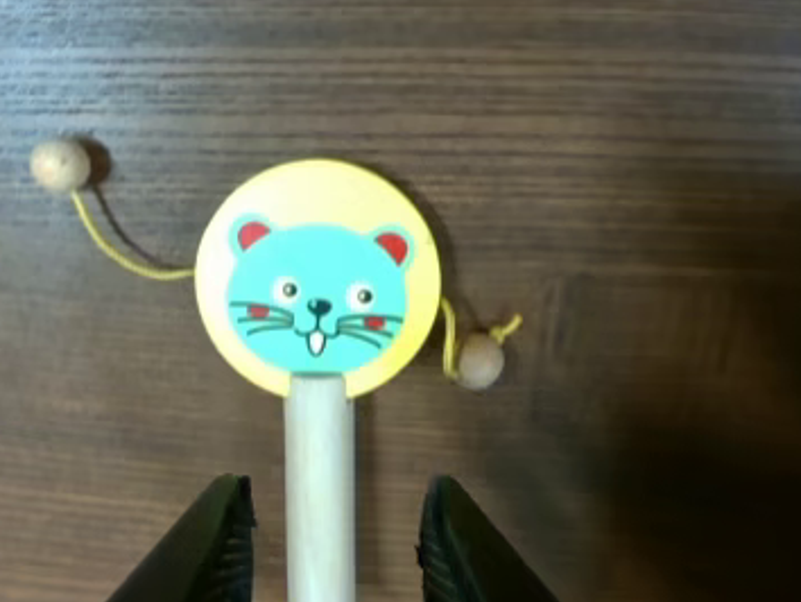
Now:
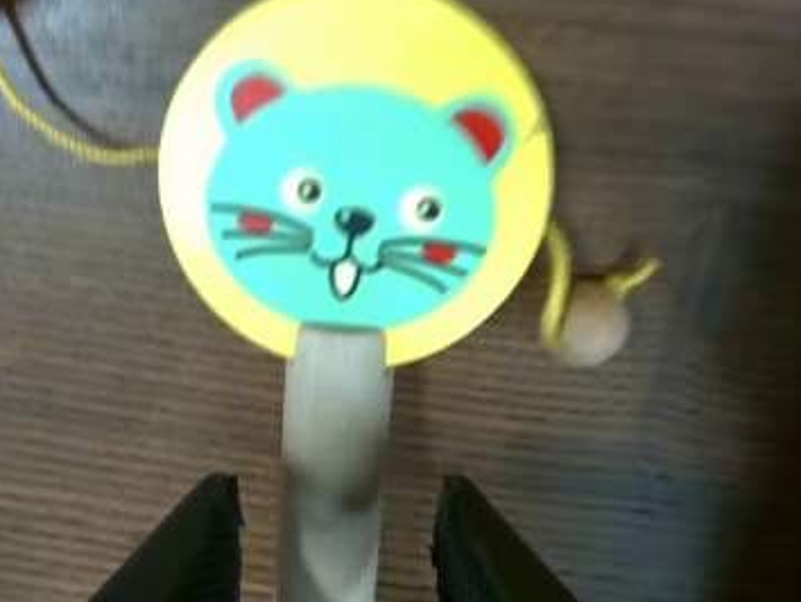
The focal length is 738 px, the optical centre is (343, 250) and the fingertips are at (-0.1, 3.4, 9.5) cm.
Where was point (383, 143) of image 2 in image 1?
[332, 258]
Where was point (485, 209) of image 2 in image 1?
[400, 293]
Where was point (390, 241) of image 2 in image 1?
[342, 317]
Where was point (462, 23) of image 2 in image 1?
[375, 182]
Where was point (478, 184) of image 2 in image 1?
[394, 278]
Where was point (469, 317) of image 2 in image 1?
[396, 363]
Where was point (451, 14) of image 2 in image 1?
[368, 177]
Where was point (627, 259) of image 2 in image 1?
[502, 316]
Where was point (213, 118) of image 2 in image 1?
[228, 249]
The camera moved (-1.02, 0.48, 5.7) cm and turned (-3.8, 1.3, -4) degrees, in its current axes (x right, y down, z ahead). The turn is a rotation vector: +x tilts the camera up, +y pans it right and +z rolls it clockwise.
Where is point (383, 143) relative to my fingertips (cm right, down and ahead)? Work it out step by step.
Same point in image 1: (332, 258)
Lens distortion: small
Without the rotation = (332, 258) rotated by (3.8, -1.3, 4) degrees = (316, 208)
Shift in x = 316 - 383 = -67 px
Pixels from centre = 316 - 343 = -27 px
Depth = (focal length × move right - pixels from centre × move ahead) / shift = (738 × (-1.02) - (-27) × 5.7) / (-67) = (-752.76 - (-153.9)) / (-67) = -598.86 / (-67) = 8.9 cm
Right of the camera = (x - centre x) × depth / focal length = (383 - 343) × 8.9 / 738 = 0.5 cm
Down from the camera = (y - centre y) × depth / focal length = (143 - 250) × 8.9 / 738 = -1.3 cm
Offset = (right, down, depth) - fingertips = (0.5, -1.3, 8.9) - (-0.1, 3.4, 9.5) = (0.6, -4.7, -0.6) cm
Would the fingertips close on that exact spot? no
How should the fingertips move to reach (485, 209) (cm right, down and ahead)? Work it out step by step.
Same point in image 1: (400, 293)
Lens distortion: small
Without the rotation = (400, 293) rotated by (3.8, -1.3, 4) degrees = (382, 247)
Shift in x = 382 - 485 = -103 px
Pixels from centre = 382 - 343 = 39 px
Depth = (focal length × move right - pixels from centre × move ahead) / shift = (738 × (-1.02) - 39 × 5.7) / (-103) = (-752.76 - 222.3) / (-103) = -975.06 / (-103) = 9.5 cm
Right of the camera = (x - centre x) × depth / focal length = (485 - 343) × 9.5 / 738 = 1.8 cm
Down from the camera = (y - centre y) × depth / focal length = (209 - 250) × 9.5 / 738 = -0.5 cm
Offset = (right, down, depth) - fingertips = (1.8, -0.5, 9.5) - (-0.1, 3.4, 9.5) = (1.9, -3.9, 0.0) cm
Would the fingertips close on that exact spot? no
